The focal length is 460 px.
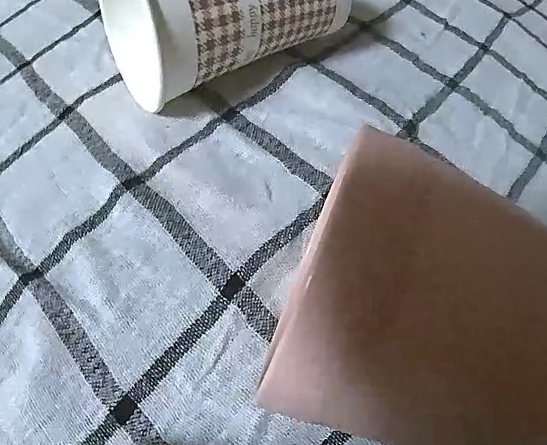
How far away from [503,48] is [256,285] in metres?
0.22

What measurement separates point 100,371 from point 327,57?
17.3 centimetres

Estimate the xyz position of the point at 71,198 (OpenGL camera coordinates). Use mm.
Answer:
(-78, 13, -167)

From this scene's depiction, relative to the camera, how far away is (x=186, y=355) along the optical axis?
13.6cm

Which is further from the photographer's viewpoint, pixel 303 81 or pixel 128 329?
pixel 303 81

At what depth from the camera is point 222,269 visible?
0.15m

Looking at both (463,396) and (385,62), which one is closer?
(463,396)

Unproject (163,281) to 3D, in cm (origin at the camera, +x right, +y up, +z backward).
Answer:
(-3.7, -1.9, -14.9)

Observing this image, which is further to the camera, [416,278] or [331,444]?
[331,444]

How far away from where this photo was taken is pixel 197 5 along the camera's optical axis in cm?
15.0

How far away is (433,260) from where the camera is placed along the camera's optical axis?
8.0cm

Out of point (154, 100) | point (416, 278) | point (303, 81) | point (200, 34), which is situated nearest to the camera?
point (416, 278)

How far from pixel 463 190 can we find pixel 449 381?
4.0cm

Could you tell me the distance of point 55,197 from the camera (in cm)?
16.8

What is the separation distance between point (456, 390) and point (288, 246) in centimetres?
8.7

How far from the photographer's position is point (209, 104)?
0.639 feet

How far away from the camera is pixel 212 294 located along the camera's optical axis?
0.15 m

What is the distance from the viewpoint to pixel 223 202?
0.547ft

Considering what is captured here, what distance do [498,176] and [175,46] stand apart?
14.0cm

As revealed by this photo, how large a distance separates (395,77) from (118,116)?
0.13 meters

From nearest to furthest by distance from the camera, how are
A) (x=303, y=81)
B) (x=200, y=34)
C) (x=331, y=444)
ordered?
(x=331, y=444) → (x=200, y=34) → (x=303, y=81)

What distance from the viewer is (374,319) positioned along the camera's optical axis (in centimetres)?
7.8

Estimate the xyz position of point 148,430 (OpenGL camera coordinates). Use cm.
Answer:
(-3.8, -6.0, -12.3)
